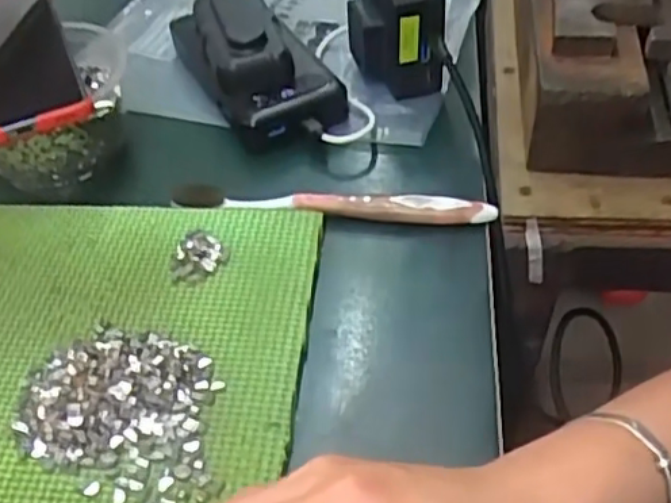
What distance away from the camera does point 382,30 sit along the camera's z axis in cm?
50.1

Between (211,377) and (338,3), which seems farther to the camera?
(338,3)

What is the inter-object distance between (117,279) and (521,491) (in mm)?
243

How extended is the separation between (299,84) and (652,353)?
1.012ft

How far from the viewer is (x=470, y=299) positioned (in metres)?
0.39

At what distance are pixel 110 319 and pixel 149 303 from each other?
0.069 feet

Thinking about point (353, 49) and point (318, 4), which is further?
point (318, 4)

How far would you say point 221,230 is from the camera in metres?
0.42

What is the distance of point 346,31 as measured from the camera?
564 mm

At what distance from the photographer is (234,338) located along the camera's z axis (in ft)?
1.21

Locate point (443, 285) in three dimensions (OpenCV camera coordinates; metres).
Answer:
(0.056, 0.018, 0.397)

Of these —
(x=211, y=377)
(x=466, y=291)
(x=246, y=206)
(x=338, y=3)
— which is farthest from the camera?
(x=338, y=3)

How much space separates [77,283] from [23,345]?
0.145 ft

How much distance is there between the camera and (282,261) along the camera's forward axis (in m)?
0.41

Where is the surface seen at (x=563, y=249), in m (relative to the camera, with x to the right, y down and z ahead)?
(0.135, -0.001, 0.450)

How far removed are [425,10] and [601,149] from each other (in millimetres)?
136

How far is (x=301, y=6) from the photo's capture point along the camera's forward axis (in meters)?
0.62

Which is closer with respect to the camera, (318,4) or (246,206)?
(246,206)

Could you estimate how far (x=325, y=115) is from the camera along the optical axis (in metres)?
0.50

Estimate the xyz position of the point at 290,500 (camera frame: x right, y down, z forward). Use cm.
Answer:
(-1.4, 7.9, 23.6)

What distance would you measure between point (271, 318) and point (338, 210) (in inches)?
3.38

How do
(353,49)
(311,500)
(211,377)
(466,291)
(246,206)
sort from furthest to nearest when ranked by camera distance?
1. (353,49)
2. (246,206)
3. (466,291)
4. (211,377)
5. (311,500)

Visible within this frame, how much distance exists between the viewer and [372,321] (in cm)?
38.2
